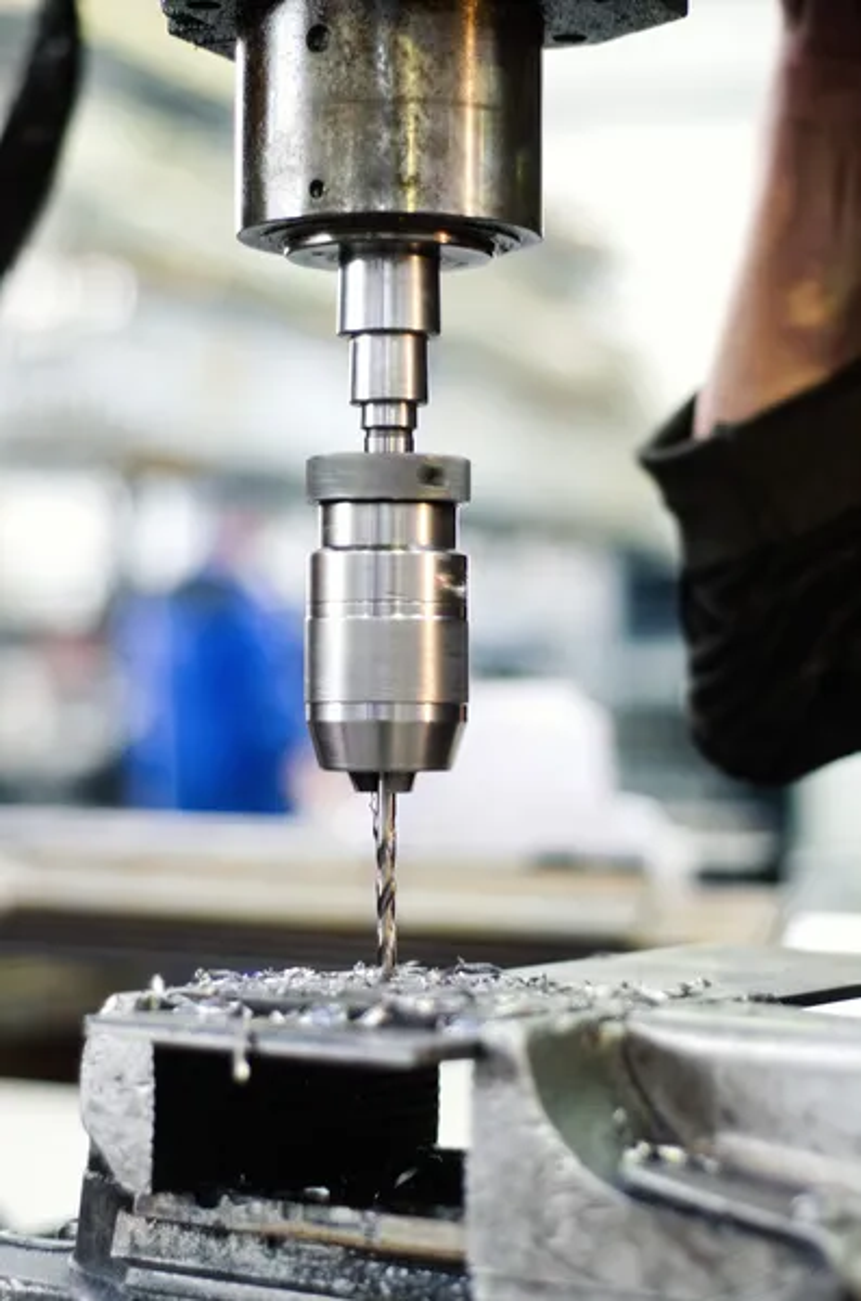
The camera's distance to the drill bit at (387, 874) comes out to 93 centimetres.
